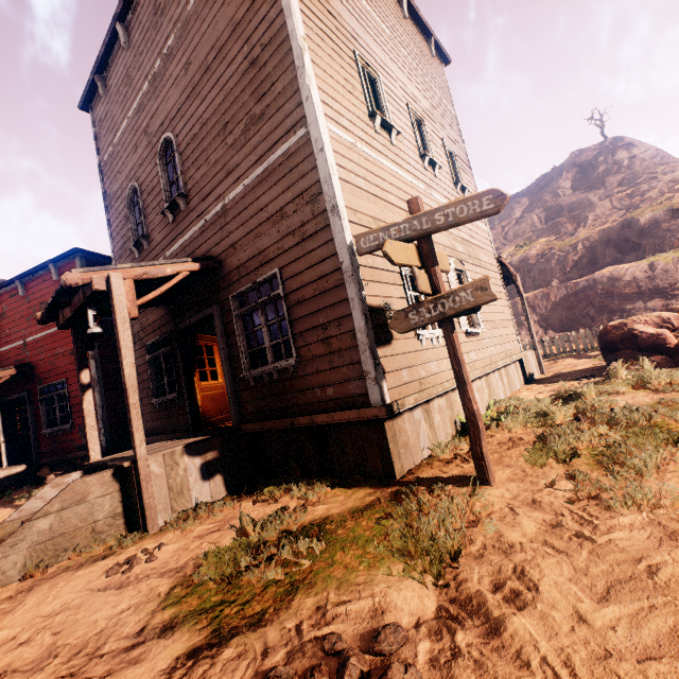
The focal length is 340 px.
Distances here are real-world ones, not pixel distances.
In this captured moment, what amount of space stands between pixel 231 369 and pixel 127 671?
4.54m

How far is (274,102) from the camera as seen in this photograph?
5219 millimetres

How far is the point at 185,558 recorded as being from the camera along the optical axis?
141 inches

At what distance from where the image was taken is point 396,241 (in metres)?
3.59

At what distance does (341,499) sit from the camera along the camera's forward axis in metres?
4.14

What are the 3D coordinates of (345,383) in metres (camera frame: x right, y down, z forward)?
(0.08, 0.60, 4.64)

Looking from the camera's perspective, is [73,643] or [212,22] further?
[212,22]

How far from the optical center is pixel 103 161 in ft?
32.4

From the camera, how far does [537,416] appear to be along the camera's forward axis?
5328mm

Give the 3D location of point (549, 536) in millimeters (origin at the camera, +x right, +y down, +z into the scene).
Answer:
(1490, 1399, 2414)

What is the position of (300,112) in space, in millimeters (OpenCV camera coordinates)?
(-556, -3250, 4871)

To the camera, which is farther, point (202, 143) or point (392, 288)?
point (202, 143)

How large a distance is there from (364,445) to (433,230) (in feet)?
9.41

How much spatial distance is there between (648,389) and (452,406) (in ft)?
11.5

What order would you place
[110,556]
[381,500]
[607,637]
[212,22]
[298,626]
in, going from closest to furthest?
[607,637] < [298,626] < [381,500] < [110,556] < [212,22]

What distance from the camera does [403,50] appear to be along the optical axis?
8469 mm

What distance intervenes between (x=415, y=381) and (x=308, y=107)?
418 centimetres

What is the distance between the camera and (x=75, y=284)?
466 centimetres

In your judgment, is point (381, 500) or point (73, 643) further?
point (381, 500)

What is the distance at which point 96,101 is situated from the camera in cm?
1002

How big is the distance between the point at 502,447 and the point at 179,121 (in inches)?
336

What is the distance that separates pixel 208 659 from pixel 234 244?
18.1ft

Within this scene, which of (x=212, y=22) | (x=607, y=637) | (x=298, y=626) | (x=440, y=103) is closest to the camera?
(x=607, y=637)
